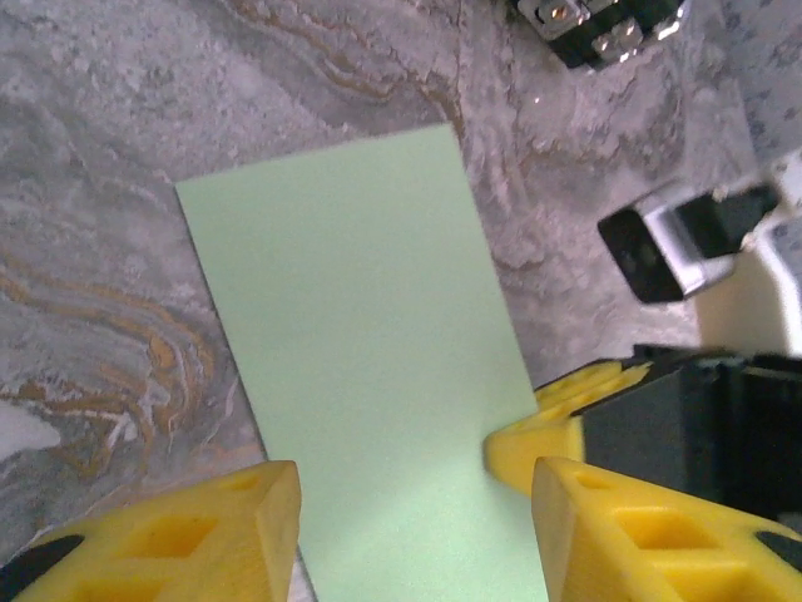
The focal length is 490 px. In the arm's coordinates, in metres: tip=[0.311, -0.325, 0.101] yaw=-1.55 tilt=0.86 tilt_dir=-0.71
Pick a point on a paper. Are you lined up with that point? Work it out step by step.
Paper: at (346, 262)
Spot straight below the gripper: (256, 442)
Gap right in the picture ≈ 0.030 m
Gap up in the picture ≈ 0.062 m
Picture right, in the arm's axes = (cos(yaw), sin(yaw)) = (cos(-1.55), sin(-1.55)) = (0.021, -1.000)
Picture up, in the arm's axes = (-sin(yaw), cos(yaw)) = (1.000, 0.021)
Move = gap right * picture right + gap up * picture up = 0.030 * (0.021, -1.000) + 0.062 * (1.000, 0.021) = (0.063, -0.029) m
Goal = tip + move = (0.311, -0.325) + (0.063, -0.029) = (0.374, -0.354) m
Length of the move = sqrt(0.063^2 + (-0.029)^2) = 0.069 m
Lined up (within 0.02 m)? 0.069 >= 0.02, so no
